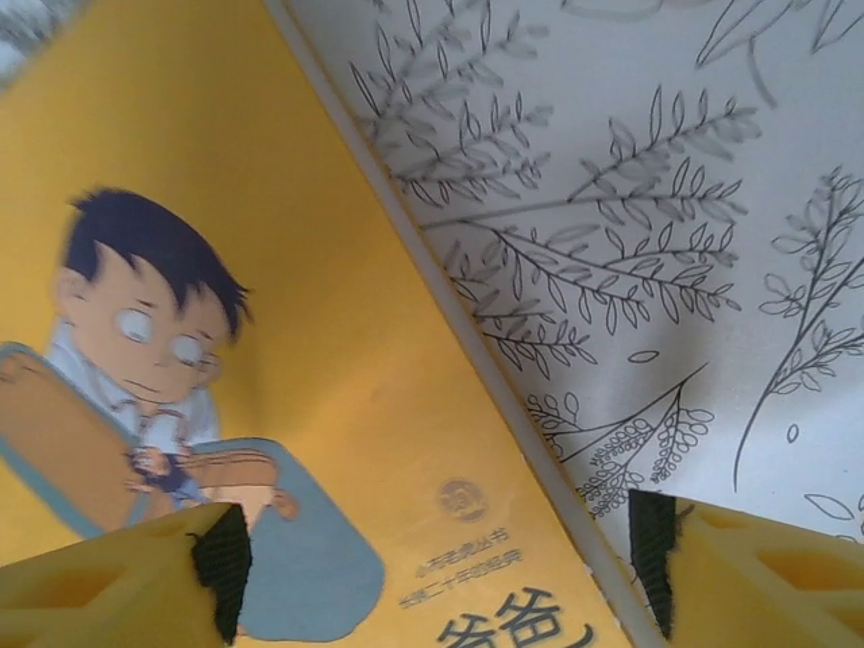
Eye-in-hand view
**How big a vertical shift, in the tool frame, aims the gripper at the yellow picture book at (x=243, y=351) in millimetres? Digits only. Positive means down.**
-24

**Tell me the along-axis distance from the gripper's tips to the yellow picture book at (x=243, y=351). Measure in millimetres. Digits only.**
21

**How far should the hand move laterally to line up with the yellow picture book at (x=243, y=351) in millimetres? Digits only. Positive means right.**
-38

